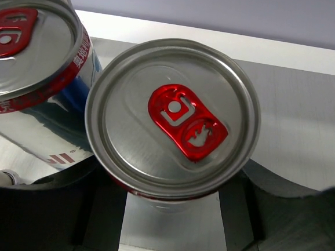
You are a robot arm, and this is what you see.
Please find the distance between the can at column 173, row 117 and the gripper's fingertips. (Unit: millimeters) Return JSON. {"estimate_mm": 64}
